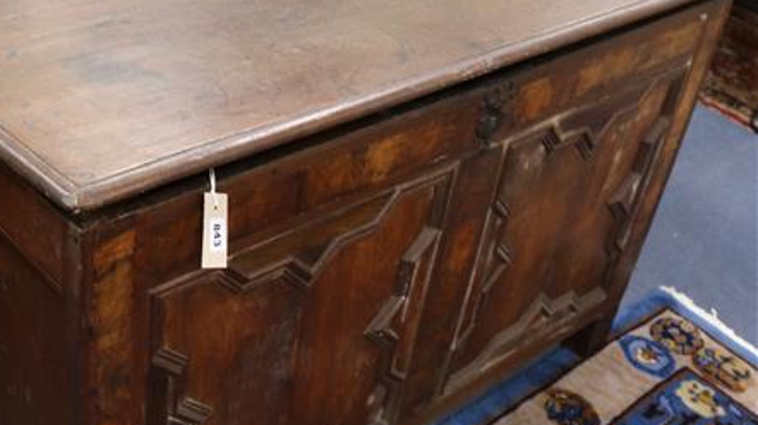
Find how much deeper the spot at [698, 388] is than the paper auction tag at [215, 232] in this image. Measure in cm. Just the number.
107
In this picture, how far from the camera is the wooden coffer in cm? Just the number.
241
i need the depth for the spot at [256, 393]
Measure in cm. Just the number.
247
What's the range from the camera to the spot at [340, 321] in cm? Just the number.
251
